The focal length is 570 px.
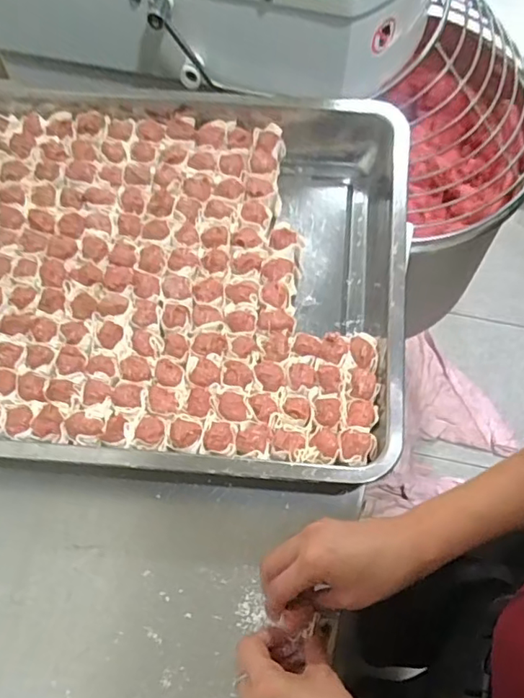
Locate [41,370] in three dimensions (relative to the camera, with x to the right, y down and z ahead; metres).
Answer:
(-0.193, 0.029, 0.507)

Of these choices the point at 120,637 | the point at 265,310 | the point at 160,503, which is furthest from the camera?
the point at 265,310

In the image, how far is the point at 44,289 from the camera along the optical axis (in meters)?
0.550

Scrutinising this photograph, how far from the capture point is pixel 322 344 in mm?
510

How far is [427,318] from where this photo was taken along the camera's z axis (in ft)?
3.502

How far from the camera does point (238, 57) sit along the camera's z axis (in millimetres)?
752

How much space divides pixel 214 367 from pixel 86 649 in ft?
0.848

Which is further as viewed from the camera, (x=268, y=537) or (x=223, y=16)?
(x=223, y=16)

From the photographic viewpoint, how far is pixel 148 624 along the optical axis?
419mm

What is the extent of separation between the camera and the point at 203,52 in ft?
2.468

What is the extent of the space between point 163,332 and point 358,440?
0.654 ft

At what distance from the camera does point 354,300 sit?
0.577 meters

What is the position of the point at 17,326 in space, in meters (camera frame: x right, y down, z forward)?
(-0.219, -0.008, 0.531)

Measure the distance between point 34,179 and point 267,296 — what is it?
0.854ft

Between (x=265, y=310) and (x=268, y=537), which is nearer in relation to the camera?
(x=268, y=537)

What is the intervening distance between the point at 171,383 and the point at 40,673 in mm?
262

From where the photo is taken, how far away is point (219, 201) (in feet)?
1.956

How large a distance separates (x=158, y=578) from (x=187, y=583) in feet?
0.082

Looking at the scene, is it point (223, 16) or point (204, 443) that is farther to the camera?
point (223, 16)

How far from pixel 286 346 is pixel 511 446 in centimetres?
103.7

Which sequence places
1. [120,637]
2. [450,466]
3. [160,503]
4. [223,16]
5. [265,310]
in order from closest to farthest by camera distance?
[120,637]
[160,503]
[265,310]
[223,16]
[450,466]

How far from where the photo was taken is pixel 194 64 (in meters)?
0.758

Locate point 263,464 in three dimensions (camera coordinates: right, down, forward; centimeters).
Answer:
(0.0, 9.9, 44.2)
